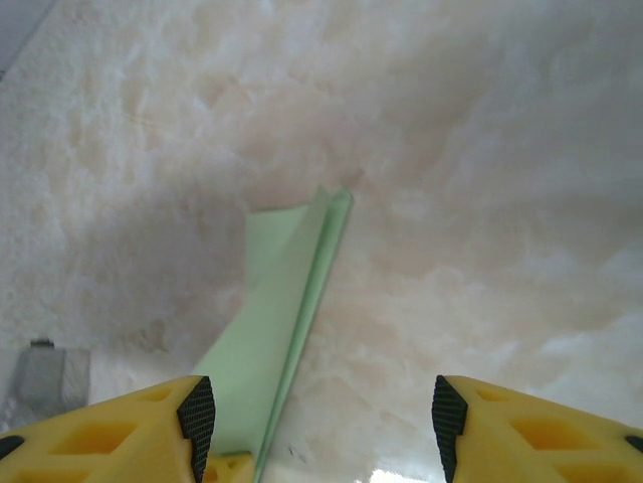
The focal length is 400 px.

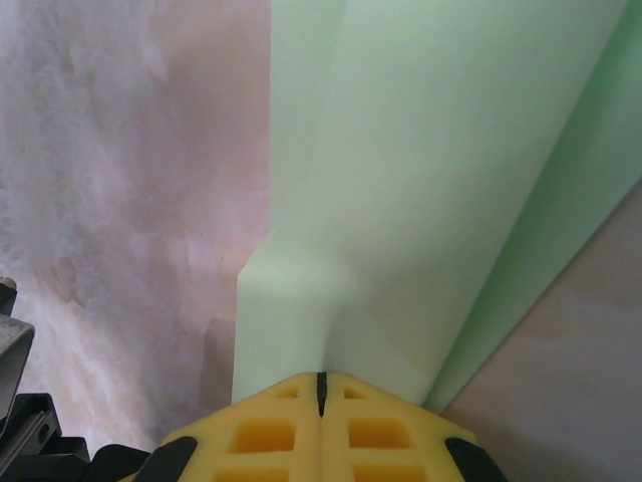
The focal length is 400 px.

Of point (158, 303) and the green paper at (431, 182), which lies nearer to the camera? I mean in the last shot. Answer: The green paper at (431, 182) is in front.
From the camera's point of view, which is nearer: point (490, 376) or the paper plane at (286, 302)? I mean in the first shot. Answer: Point (490, 376) sits closer.
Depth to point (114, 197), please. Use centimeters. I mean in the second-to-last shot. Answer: Approximately 37.5 centimetres.
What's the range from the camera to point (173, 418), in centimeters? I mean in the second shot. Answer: About 15.4 centimetres from the camera.
